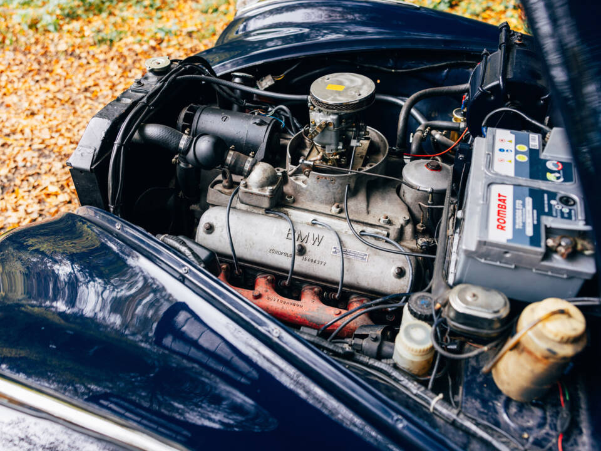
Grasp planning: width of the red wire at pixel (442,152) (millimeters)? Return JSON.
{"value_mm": 3}

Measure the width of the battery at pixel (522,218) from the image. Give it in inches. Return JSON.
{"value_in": 7.6}

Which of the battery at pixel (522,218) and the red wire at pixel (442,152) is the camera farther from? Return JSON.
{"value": "red wire"}

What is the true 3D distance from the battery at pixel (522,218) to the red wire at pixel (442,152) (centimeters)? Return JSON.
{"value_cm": 44.4}

